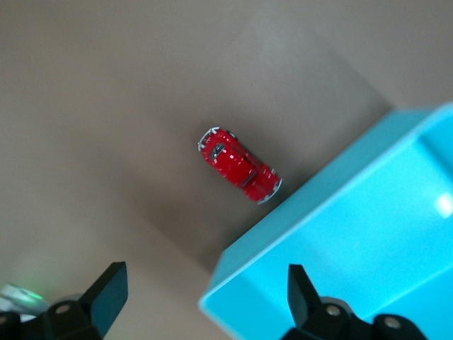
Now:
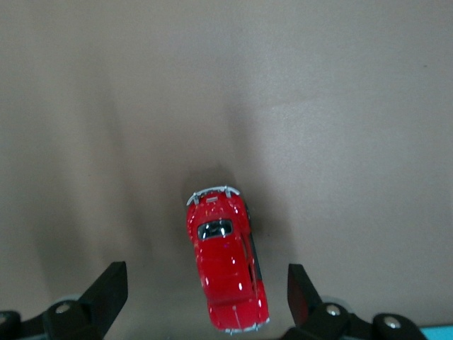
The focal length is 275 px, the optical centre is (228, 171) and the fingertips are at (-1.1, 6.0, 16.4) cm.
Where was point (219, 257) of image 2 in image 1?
[228, 164]
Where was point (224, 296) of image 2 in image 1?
[243, 180]
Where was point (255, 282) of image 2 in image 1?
[254, 164]
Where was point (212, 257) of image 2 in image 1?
[224, 166]
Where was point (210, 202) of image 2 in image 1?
[208, 141]
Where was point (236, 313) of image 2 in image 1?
[257, 185]
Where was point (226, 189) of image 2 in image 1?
[211, 130]
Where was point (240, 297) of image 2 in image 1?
[252, 175]
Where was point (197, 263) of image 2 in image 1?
[218, 172]
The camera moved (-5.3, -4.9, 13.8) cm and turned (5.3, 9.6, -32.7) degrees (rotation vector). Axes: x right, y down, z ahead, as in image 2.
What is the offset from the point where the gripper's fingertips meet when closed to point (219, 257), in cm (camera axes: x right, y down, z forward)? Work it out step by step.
Same point in image 1: (228, 164)
Lens distortion: small
Without the rotation = (228, 164) rotated by (-5.3, -9.6, 32.7) degrees = (181, 176)
Shift in y = 176 - 257 = -81 px
Pixels from centre = 176 - 171 = 5 px
Depth = (focal length * move down - pixels from centre * move ahead) / shift = (275 * (-4.9) - 5 * 13.8) / (-81) = (-1347.5 - 69) / (-81) = -1416.5 / (-81) = 17.5 cm
Right of the camera = (x - centre x) * depth / focal length = (219 - 228) * 17.5 / 275 = -0.6 cm
Down from the camera = (y - centre y) * depth / focal length = (257 - 171) * 17.5 / 275 = 5.5 cm
Offset = (right, down, depth) - fingertips = (-0.6, 5.5, 17.5) - (-1.1, 6.0, 16.4) = (0.5, -0.5, 1.1) cm
Between the fingers? maybe
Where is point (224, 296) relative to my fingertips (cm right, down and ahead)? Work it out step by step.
Same point in image 1: (243, 180)
Lens distortion: small
Without the rotation = (243, 180) rotated by (-5.3, -9.6, 32.7) degrees = (185, 198)
Shift in y = 198 - 296 = -98 px
Pixels from centre = 198 - 171 = 27 px
Depth = (focal length * move down - pixels from centre * move ahead) / shift = (275 * (-4.9) - 27 * 13.8) / (-98) = (-1347.5 - 372.6) / (-98) = -1720.1 / (-98) = 17.6 cm
Right of the camera = (x - centre x) * depth / focal length = (224 - 228) * 17.6 / 275 = -0.3 cm
Down from the camera = (y - centre y) * depth / focal length = (296 - 171) * 17.6 / 275 = 8.0 cm
Offset = (right, down, depth) - fingertips = (-0.3, 8.0, 17.6) - (-1.1, 6.0, 16.4) = (0.8, 2.0, 1.2) cm
Between the fingers? no
